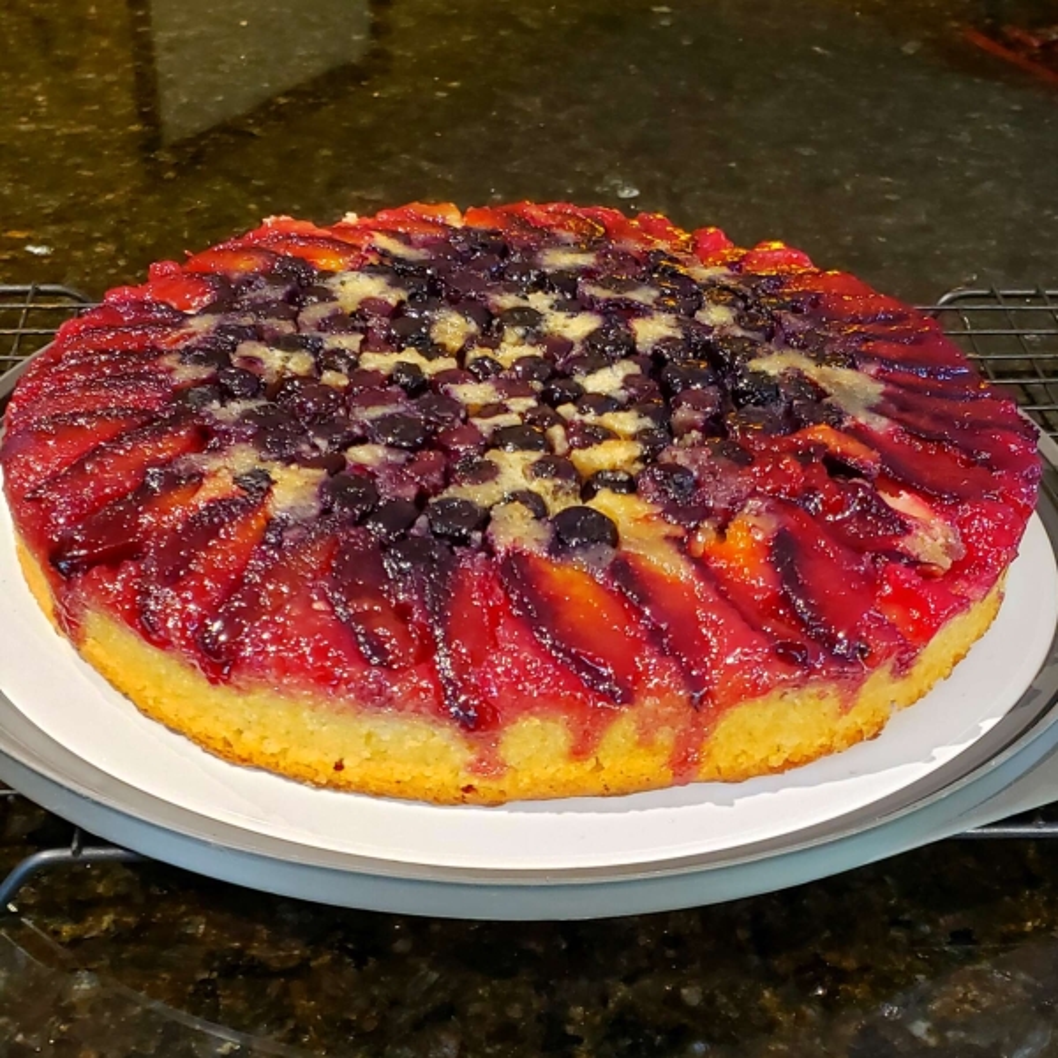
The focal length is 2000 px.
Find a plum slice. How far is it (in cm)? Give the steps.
Pixel: (111, 471)
Endpoints: (30, 515), (196, 424)
Size in the image = sqrt((196 - 30)^2 + (515 - 424)^2) = 189 px
Actual size ≈ 4.4 cm
Depth = focal length * actual size / size in the image = 2000 * 4.4 / 189 = 46.6 cm
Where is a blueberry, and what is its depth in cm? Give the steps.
Pixel: (584, 528)
Endpoints: (552, 524), (618, 535)
Size in the image = sqrt((618 - 552)^2 + (535 - 524)^2) = 67 px
Actual size ≈ 1.5 cm
Depth = focal length * actual size / size in the image = 2000 * 1.5 / 67 = 44.8 cm
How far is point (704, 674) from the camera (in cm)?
42.7
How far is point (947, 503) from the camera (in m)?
0.474
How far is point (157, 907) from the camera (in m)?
0.434
